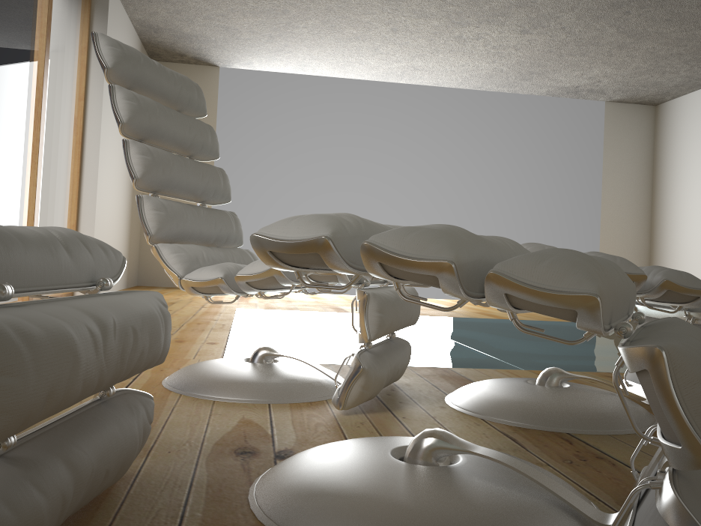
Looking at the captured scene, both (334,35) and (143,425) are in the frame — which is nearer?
(143,425)

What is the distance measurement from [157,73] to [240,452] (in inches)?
49.0

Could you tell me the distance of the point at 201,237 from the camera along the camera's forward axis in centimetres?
199

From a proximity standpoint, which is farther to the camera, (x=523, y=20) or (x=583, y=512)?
(x=523, y=20)

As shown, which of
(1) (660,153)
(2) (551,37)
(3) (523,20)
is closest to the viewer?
(3) (523,20)

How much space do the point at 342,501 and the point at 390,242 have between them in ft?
1.21

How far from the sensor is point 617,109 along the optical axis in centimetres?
795

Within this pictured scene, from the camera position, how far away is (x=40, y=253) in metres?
0.84

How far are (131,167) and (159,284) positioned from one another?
5.63 meters

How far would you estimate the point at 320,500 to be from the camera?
0.92 meters

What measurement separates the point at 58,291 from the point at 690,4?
5.46m

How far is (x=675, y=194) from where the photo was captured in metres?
7.59

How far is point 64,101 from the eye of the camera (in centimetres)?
456

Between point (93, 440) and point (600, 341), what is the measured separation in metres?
3.33

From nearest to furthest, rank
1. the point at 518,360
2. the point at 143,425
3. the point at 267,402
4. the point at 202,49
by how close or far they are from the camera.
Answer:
1. the point at 143,425
2. the point at 267,402
3. the point at 518,360
4. the point at 202,49

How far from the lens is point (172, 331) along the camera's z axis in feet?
10.2

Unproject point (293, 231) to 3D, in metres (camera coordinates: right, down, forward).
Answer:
(-0.07, -0.04, 0.87)

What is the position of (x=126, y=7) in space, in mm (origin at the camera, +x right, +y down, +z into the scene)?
(-1925, -2187, 5604)

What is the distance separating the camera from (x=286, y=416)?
1562 mm

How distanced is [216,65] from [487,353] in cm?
540

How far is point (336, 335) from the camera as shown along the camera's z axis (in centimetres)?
332

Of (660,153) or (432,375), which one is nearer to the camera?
(432,375)

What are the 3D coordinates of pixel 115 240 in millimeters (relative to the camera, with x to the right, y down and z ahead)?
(-2086, -197, 5871)
